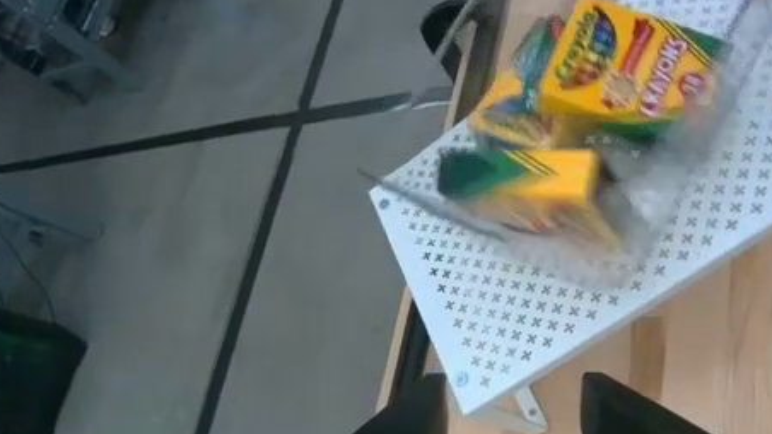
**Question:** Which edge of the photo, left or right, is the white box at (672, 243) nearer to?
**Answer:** right

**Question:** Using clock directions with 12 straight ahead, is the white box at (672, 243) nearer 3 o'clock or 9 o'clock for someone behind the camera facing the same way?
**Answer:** 3 o'clock

